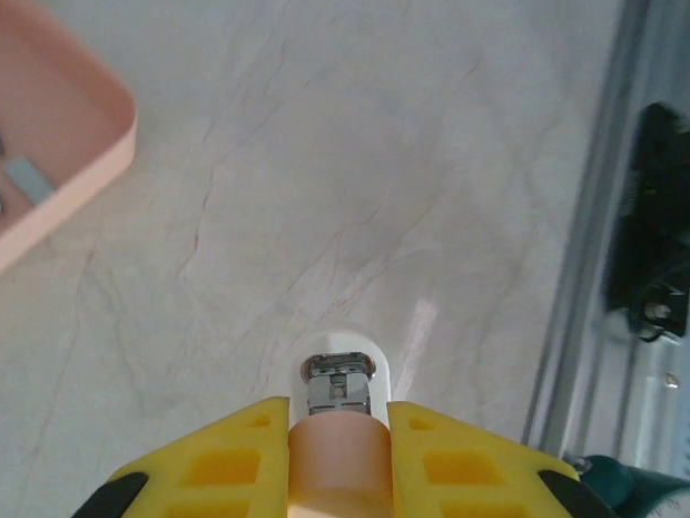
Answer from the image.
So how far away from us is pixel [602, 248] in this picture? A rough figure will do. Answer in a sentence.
From the viewpoint of this photo, pixel [602, 248] is 34cm away.

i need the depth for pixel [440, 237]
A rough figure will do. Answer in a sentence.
The distance between the camera and pixel [440, 237] comes out to 30cm.

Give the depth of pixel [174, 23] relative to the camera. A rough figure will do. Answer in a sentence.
The z-distance from the camera to pixel [174, 23] is 27cm.

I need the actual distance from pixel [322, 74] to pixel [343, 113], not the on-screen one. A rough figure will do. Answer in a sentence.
The vector from pixel [322, 74] to pixel [343, 113] has a length of 3cm.

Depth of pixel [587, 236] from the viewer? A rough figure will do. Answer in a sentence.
Pixel [587, 236] has a depth from the camera of 34cm.

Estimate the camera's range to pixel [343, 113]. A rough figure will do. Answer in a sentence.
Pixel [343, 113] sits 29cm from the camera.

